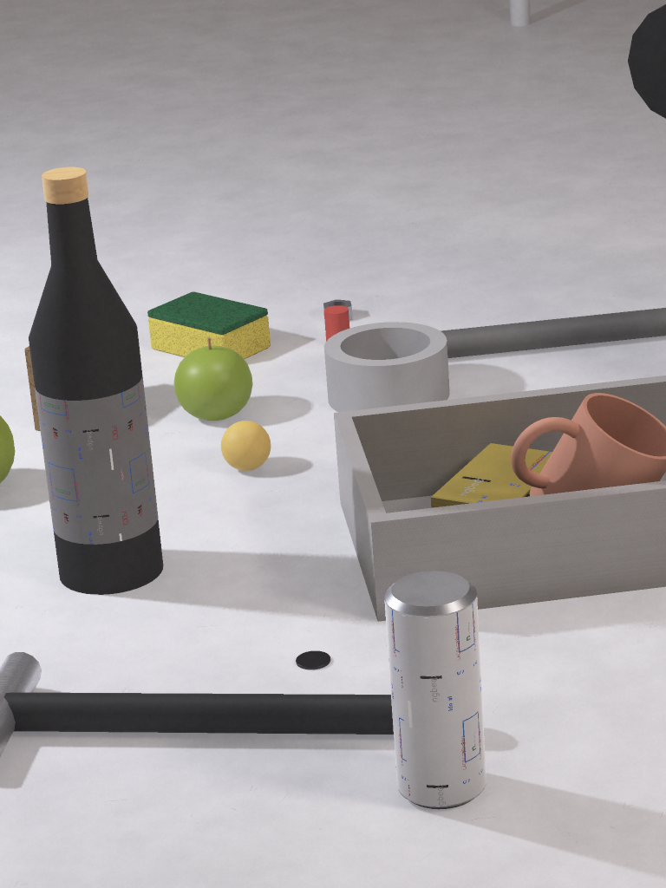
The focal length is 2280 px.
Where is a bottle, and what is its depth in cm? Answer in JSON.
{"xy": [92, 408], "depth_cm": 157.5}
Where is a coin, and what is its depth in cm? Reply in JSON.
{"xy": [313, 660], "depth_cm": 151.5}
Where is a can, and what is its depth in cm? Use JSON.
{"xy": [436, 688], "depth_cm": 130.4}
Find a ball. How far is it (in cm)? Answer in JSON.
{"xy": [245, 446], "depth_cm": 179.2}
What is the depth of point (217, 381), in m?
1.881
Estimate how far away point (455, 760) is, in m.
1.325
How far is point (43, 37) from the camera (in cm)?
330.3
